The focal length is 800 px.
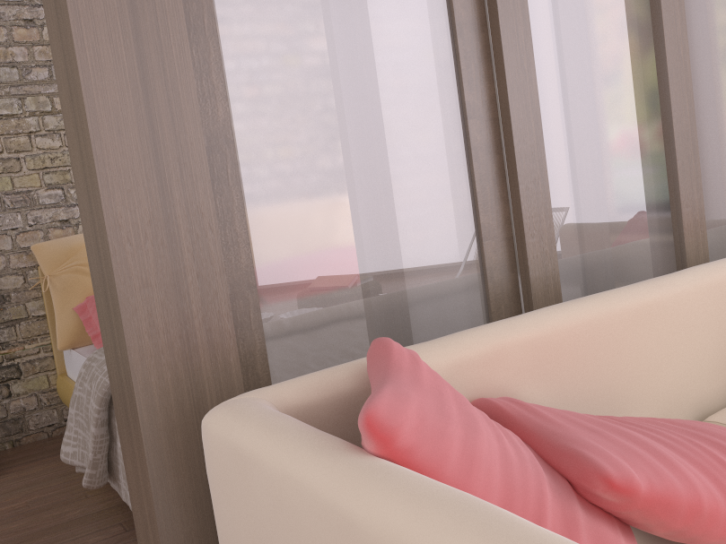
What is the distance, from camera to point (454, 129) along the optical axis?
1909 mm

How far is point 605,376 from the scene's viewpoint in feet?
5.57

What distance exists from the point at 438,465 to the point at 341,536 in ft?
0.48

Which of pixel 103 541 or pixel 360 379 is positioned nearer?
pixel 360 379

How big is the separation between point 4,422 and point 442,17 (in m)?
3.16

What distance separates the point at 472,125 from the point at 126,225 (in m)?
0.89

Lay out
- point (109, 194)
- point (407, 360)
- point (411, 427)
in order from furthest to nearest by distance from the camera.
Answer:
point (109, 194)
point (407, 360)
point (411, 427)

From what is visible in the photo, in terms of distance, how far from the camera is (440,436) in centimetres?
104

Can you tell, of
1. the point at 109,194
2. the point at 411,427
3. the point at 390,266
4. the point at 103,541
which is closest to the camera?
the point at 411,427

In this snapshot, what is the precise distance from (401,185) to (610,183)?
2.12 feet

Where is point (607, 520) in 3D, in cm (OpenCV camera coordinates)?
(35, 35, 113)

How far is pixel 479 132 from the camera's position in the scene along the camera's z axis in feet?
6.34

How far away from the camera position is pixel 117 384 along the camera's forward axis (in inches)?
60.8

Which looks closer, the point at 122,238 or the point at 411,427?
the point at 411,427

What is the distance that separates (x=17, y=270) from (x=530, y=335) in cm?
314

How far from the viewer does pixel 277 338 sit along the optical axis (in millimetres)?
1697

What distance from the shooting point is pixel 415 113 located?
1853 mm

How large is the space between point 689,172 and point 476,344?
1049 millimetres

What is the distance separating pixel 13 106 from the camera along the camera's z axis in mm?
3938

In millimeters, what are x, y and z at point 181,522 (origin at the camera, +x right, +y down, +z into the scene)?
(-331, 459, 1482)

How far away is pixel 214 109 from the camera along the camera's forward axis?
160 centimetres

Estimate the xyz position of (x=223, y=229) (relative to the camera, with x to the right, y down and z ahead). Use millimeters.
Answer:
(-280, -85, 1616)
